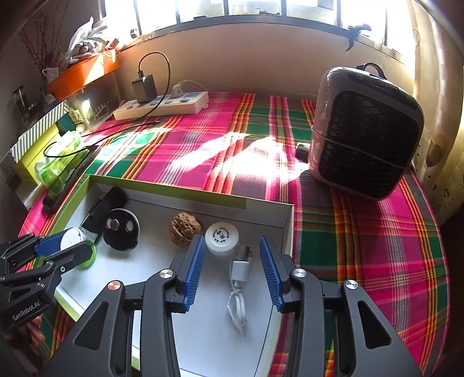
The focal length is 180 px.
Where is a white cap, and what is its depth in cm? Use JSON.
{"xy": [222, 238], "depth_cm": 13.5}
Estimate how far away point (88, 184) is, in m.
0.18
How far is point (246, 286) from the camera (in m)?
0.13
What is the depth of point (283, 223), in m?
0.15
